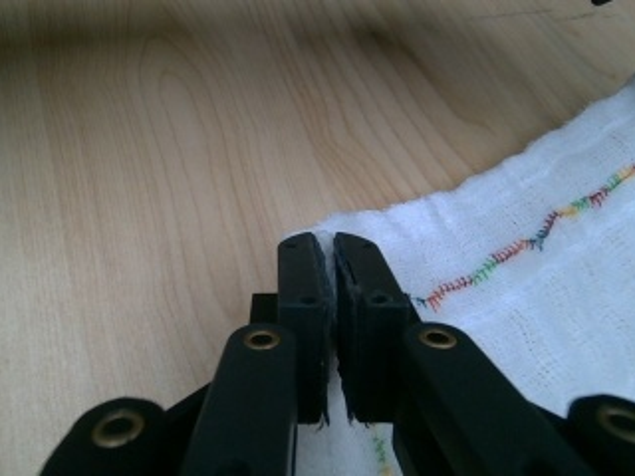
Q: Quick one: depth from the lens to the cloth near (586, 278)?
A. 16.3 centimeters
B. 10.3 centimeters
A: A
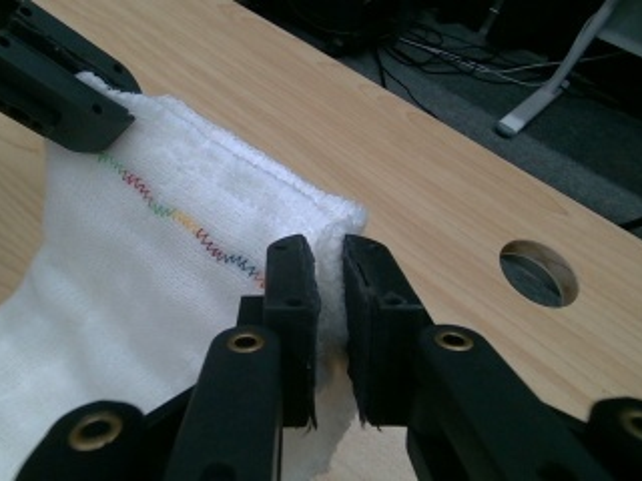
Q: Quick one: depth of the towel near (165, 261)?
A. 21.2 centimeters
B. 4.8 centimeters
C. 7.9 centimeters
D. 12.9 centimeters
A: D
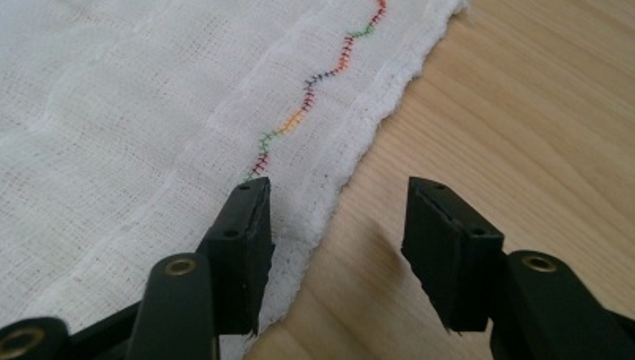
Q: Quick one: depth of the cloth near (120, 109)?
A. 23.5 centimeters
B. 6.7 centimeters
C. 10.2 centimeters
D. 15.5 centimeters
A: C
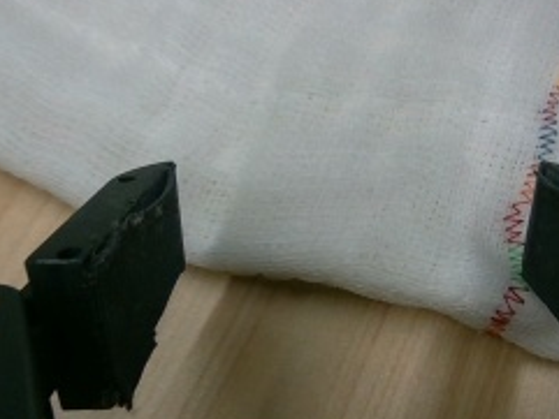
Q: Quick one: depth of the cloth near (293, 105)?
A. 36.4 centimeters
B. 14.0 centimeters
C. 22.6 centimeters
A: B
